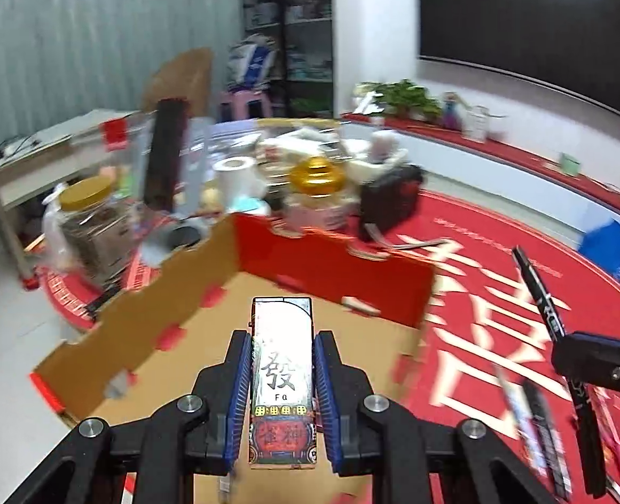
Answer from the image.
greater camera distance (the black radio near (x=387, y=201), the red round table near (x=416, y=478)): the black radio
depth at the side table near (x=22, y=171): 82.8 cm
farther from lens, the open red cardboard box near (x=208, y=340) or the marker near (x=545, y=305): the open red cardboard box
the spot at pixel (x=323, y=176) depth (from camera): 46.8 cm
